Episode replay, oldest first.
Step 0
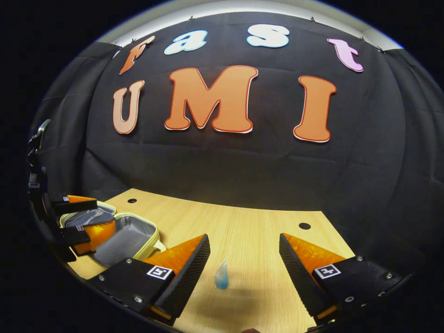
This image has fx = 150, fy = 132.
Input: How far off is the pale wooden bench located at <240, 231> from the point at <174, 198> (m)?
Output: 0.404
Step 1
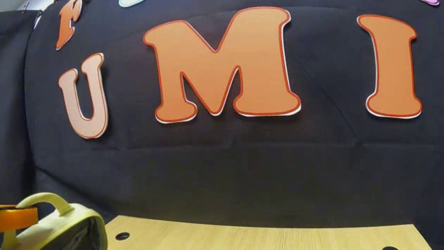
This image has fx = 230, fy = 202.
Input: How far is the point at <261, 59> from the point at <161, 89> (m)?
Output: 0.264
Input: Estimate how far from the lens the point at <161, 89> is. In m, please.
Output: 0.576
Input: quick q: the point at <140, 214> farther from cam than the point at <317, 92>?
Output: Yes
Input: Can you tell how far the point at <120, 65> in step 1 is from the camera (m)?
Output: 0.603
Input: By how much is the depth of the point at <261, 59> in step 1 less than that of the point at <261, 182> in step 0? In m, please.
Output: 0.105
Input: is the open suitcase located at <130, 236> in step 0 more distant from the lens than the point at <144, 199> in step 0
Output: No
